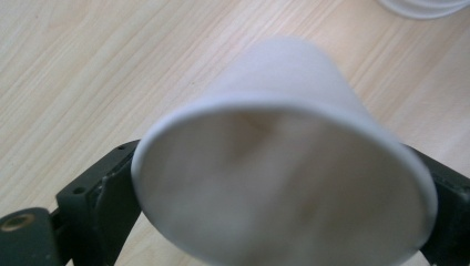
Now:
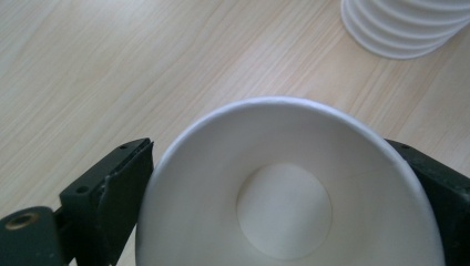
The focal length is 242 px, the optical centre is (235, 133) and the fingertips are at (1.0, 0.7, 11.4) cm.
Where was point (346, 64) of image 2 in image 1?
[356, 22]
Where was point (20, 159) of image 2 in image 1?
out of view
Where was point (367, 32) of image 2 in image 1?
out of view
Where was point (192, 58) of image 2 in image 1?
[180, 4]
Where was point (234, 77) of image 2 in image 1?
[228, 31]
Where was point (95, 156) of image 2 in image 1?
[78, 114]
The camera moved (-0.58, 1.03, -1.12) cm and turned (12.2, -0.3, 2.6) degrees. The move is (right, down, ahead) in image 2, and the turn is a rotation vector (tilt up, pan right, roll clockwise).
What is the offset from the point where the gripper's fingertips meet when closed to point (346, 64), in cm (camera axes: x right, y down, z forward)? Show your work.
Same point in image 1: (356, 22)
Lens distortion: small, but there's too little parallax to triangulate reliably
Depth ≈ 18.8 cm
Right of the camera = (x − centre x) × depth ÷ focal length = (346 − 235) × 18.8 ÷ 242 = 8.6 cm
Down from the camera = (y − centre y) × depth ÷ focal length = (64 − 133) × 18.8 ÷ 242 = -5.4 cm
From the fingertips = (right, down, depth) − fingertips = (8.6, -5.4, 18.8) − (1.0, 0.7, 11.4) = (7.6, -6.1, 7.4) cm
Between the fingers? no
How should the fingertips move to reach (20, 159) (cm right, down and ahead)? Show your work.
Same point in image 1: out of view, so can't triangulate
Depth ≈ 18.8 cm
Right of the camera ≈ -16.9 cm
Down from the camera ≈ 2.0 cm
From the fingertips = (right, down, depth) − fingertips = (-16.9, 2.0, 18.8) − (1.0, 0.7, 11.4) = (-17.9, 1.3, 7.4) cm
Between the fingers? no
